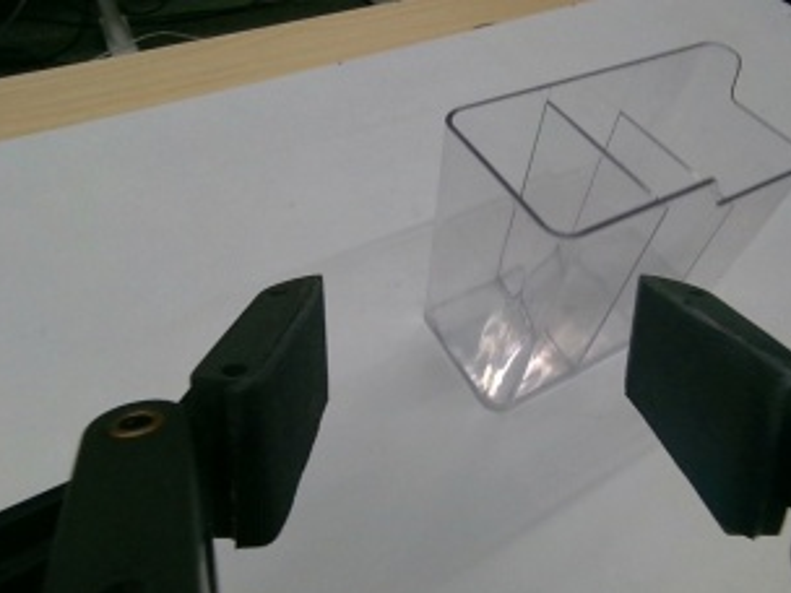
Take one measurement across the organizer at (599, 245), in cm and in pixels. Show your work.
True size ≈ 15.2 cm
Edges: (424, 309), (733, 88)
Apparent size = √((733 - 424)² + (309 - 88)²) = 380 px
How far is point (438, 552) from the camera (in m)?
0.194
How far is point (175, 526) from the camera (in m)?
0.056
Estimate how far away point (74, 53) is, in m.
1.379
